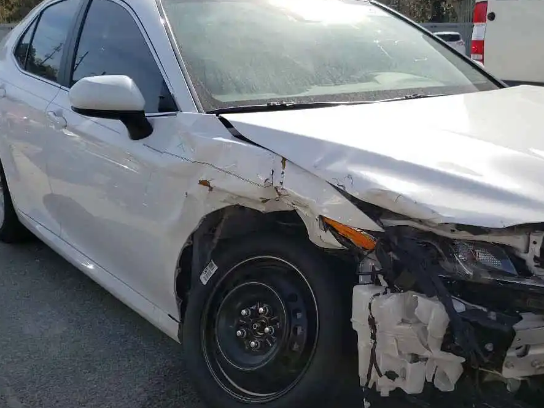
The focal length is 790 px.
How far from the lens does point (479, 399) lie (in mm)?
2428

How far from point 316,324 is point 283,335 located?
0.16 m

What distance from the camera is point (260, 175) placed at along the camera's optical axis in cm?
281

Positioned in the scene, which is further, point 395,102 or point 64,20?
point 64,20

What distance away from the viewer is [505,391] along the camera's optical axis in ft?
7.93

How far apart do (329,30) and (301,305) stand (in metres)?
1.64

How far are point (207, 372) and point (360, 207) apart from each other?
1.03 meters

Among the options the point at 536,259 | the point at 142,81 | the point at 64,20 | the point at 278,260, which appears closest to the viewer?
the point at 536,259

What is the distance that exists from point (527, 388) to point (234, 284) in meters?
1.18

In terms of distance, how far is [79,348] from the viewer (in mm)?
4014

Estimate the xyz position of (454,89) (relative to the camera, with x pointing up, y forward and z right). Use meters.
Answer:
(0.55, 3.78, 0.88)

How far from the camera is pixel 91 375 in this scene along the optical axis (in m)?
3.71

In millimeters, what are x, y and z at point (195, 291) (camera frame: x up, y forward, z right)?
(-351, 3161, -302)

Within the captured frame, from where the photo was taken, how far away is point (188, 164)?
3.14m

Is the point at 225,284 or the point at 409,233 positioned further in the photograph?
the point at 225,284

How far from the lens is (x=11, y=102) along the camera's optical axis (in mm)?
4994

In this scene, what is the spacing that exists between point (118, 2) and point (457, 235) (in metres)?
2.39

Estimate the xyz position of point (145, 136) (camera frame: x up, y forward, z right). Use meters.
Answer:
(0.28, 3.38, -0.52)

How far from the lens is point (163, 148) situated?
328cm

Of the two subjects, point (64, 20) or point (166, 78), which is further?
point (64, 20)

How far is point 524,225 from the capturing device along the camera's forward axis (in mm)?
2345

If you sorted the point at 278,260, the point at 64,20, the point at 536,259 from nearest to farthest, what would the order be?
the point at 536,259
the point at 278,260
the point at 64,20

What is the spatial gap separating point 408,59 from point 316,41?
0.52 meters
